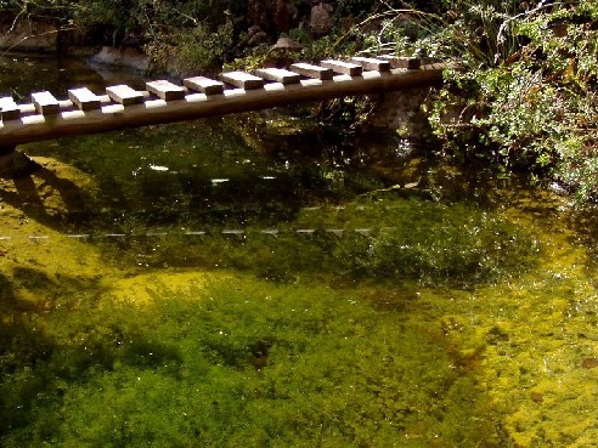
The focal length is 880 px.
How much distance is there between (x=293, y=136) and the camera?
22.0ft

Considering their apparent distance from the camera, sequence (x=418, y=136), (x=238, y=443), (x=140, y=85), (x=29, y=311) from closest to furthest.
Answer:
(x=238, y=443)
(x=29, y=311)
(x=418, y=136)
(x=140, y=85)

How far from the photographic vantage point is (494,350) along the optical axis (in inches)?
146

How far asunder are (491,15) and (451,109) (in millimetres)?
714

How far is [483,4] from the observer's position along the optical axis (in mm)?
6306

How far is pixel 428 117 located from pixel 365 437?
372 centimetres

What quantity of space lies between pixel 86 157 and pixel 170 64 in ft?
7.78

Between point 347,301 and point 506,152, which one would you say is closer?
point 347,301

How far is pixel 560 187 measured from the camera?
5544 mm

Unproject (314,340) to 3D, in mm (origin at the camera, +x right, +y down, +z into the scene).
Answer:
(65, 502, 3769)

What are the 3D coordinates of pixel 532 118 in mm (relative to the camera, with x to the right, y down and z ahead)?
(1387, -626, 5241)

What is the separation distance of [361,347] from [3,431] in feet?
4.80

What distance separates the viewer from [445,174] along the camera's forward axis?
19.4ft

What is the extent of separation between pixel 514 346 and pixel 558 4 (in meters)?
2.97

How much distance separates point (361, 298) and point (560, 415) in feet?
3.89

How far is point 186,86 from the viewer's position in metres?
5.98

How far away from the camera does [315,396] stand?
3.36m

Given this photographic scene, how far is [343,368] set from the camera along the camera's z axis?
11.7 feet

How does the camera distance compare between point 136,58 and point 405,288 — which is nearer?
point 405,288

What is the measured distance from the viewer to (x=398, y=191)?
5612 mm

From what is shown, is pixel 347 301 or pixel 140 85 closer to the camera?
pixel 347 301

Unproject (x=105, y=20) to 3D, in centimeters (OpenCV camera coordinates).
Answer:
(-189, -199, 870)

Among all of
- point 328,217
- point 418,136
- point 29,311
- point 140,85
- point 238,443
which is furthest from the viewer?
point 140,85
